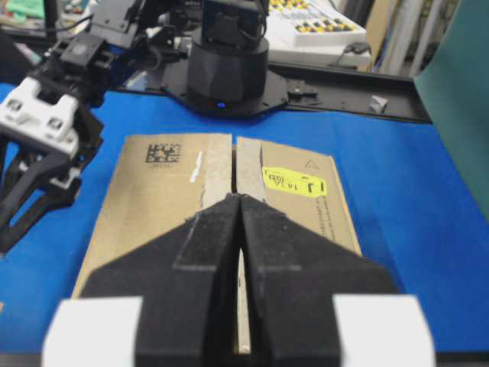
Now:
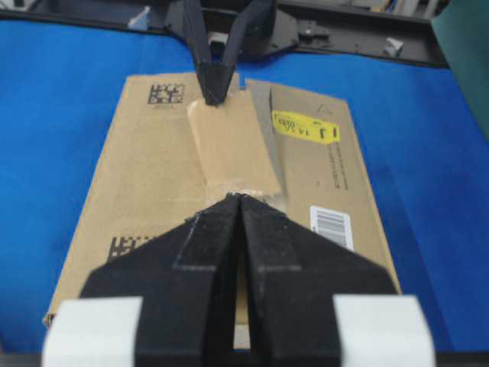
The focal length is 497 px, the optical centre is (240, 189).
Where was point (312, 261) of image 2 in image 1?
on the gripper
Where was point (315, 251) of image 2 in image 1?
on the gripper
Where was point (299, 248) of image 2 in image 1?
on the gripper
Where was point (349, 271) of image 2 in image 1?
on the gripper
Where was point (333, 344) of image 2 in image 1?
on the gripper
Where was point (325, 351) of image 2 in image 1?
on the gripper
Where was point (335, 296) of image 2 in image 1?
on the gripper
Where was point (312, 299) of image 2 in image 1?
on the gripper
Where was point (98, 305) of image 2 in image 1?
on the gripper
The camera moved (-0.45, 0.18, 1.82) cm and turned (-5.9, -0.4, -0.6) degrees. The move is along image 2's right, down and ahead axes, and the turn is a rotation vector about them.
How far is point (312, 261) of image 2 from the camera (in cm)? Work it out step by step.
In image 1: it moves with the camera, so can't triangulate
Depth by eye: about 10.0 cm
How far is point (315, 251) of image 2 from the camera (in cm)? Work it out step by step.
In image 1: it moves with the camera, so can't triangulate
Depth by eye: about 10.7 cm
